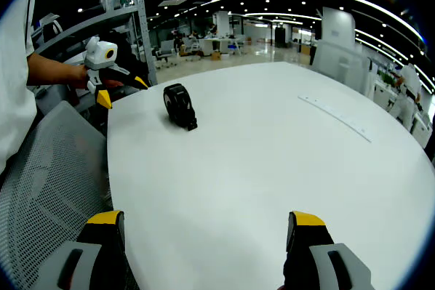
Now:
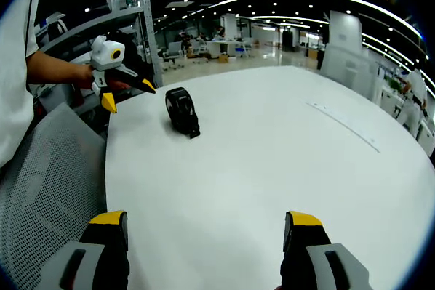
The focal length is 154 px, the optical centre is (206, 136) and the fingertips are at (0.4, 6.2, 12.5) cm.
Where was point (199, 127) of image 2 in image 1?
[196, 120]
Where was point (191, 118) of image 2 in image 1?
[189, 112]
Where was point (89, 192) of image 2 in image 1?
[93, 188]
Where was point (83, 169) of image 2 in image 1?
[85, 165]
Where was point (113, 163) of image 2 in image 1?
[112, 160]
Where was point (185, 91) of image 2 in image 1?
[182, 86]
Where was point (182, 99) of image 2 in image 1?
[180, 94]
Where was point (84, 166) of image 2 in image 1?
[86, 162]
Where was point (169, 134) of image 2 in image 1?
[167, 129]
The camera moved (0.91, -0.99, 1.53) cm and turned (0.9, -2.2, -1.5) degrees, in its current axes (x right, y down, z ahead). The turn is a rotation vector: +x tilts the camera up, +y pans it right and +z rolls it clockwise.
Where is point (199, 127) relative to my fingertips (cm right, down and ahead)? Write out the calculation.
Same point in image 1: (196, 120)
Lens distortion: small
Without the rotation = (196, 120) rotated by (-0.9, 2.2, 1.5) degrees = (202, 122)
Disparity in y = 122 − 127 = -5 px, too small to triangulate
Estimated depth ≈ 33.2 cm
Right of the camera = (x − centre x) × depth / focal length = (199 − 206) × 33.2 / 154 = -1.5 cm
Down from the camera = (y − centre y) × depth / focal length = (127 − 136) × 33.2 / 154 = -1.9 cm
From the fingertips = (right, down, depth) − fingertips = (-1.5, -1.9, 33.2) − (0.4, 6.2, 12.5) = (-1.9, -8.1, 20.7) cm
Between the fingers? no
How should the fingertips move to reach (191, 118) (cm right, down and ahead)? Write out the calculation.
Same point in image 1: (189, 112)
Lens distortion: small
Without the rotation = (189, 112) rotated by (-0.9, 2.2, 1.5) degrees = (196, 114)
Disparity in x = 196 − 191 = 5 px, too small to triangulate
Estimated depth ≈ 31.8 cm
Right of the camera = (x − centre x) × depth / focal length = (191 − 206) × 31.8 / 154 = -3.1 cm
Down from the camera = (y − centre y) × depth / focal length = (118 − 136) × 31.8 / 154 = -3.7 cm
From the fingertips = (right, down, depth) − fingertips = (-3.1, -3.7, 31.8) − (0.4, 6.2, 12.5) = (-3.5, -9.9, 19.3) cm
Between the fingers? no
